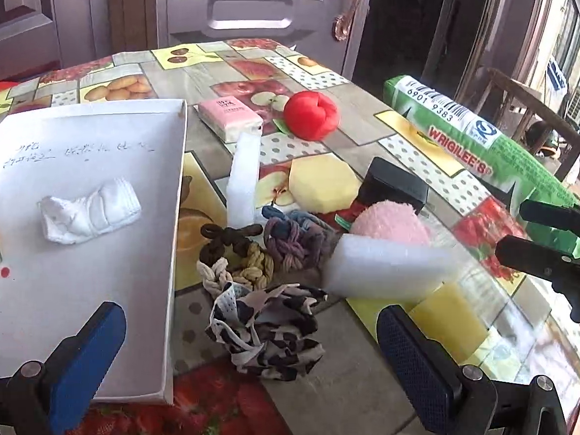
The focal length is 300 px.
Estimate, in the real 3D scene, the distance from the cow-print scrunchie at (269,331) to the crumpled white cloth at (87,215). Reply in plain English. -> My estimate is 158 mm.
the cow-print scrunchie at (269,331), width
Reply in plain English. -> The cow-print scrunchie at (269,331): about 58 mm.
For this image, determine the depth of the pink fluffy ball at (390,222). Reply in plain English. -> The depth is 219 mm.
